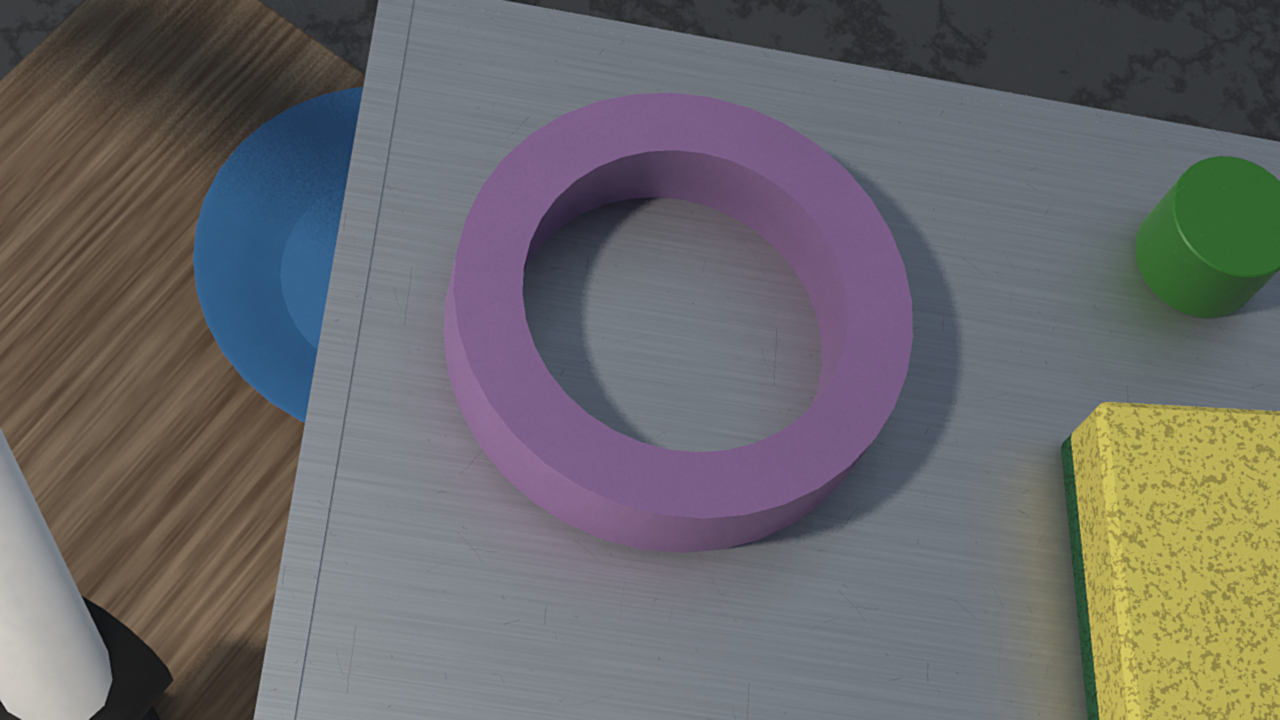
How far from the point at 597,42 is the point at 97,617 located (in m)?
0.355

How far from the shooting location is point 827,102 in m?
0.561

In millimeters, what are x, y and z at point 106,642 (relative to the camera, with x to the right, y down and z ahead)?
(-193, 102, 800)

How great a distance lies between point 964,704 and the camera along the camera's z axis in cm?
50.3

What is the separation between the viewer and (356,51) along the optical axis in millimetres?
2019

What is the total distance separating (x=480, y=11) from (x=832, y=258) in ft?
0.367

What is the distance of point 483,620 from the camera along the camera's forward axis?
49.1 centimetres

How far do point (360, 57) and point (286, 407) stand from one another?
1083mm

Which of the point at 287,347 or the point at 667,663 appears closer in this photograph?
the point at 667,663

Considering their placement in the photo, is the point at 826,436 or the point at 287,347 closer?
the point at 826,436

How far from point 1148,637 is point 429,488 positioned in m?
0.164

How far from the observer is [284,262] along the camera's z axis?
1.029 meters

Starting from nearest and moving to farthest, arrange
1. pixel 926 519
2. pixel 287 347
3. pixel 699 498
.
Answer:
1. pixel 699 498
2. pixel 926 519
3. pixel 287 347

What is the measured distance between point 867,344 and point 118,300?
0.582 m

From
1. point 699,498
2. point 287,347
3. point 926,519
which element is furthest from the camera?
point 287,347

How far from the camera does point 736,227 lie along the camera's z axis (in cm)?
54.2

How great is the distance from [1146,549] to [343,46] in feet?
5.261

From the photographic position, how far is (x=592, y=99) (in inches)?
21.62

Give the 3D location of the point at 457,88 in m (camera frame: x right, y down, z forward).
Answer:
(-0.045, -0.067, 0.544)

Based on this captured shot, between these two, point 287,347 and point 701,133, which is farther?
point 287,347

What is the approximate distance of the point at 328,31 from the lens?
2.023 m

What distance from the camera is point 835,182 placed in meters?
0.524

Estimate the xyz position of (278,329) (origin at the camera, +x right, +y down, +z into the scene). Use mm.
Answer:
(-166, -14, 1011)
